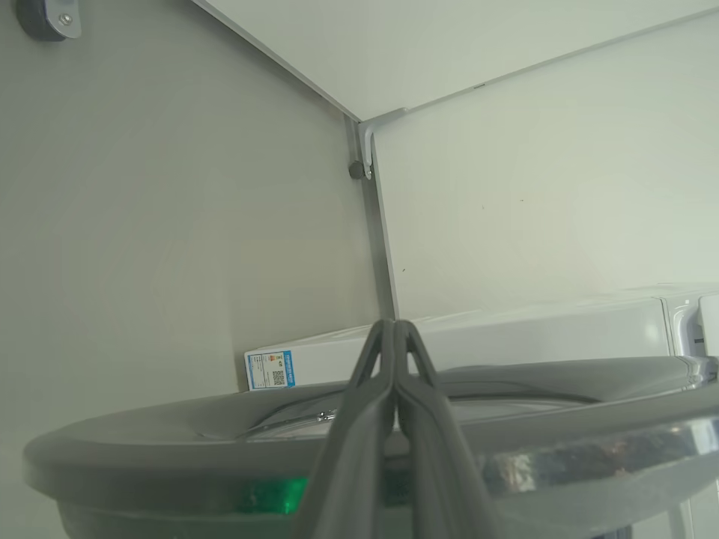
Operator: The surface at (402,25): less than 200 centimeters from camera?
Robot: Yes.
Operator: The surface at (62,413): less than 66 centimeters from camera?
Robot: Yes.
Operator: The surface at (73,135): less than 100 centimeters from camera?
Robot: Yes.
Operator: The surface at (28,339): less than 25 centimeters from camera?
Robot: No.
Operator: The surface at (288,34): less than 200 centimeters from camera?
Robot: Yes.
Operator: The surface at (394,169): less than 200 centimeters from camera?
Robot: Yes.
